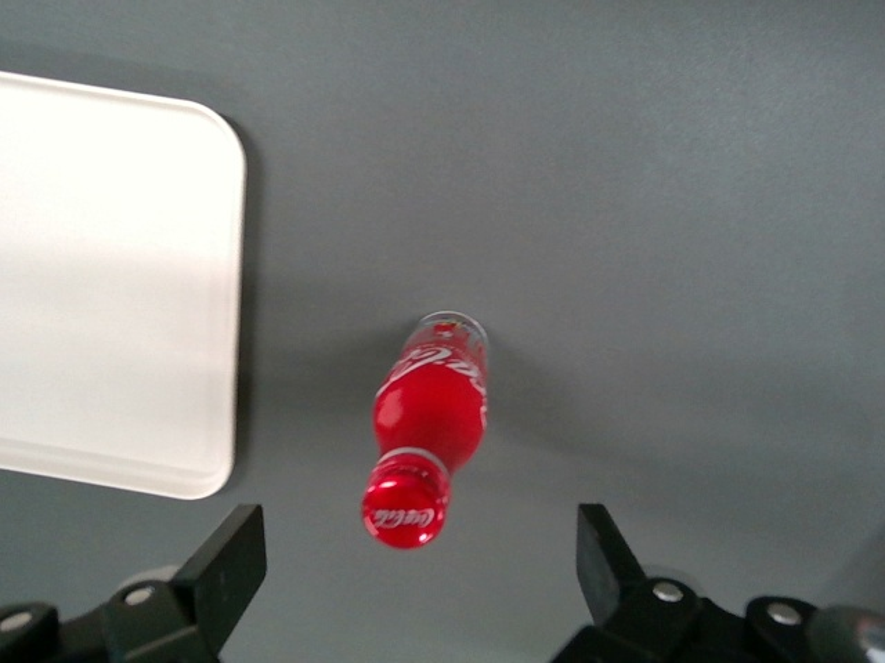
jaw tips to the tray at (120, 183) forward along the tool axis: 19.3 centimetres
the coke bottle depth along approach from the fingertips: 6.3 centimetres
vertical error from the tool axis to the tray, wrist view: 12.3 centimetres up
